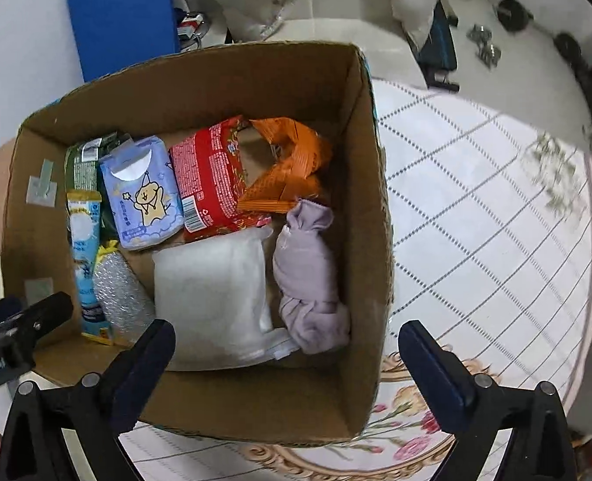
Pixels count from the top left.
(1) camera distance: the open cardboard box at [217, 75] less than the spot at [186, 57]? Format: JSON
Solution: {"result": false}
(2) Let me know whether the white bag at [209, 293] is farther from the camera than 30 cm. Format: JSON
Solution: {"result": false}
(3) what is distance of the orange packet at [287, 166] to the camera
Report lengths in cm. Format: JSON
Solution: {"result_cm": 18.2}
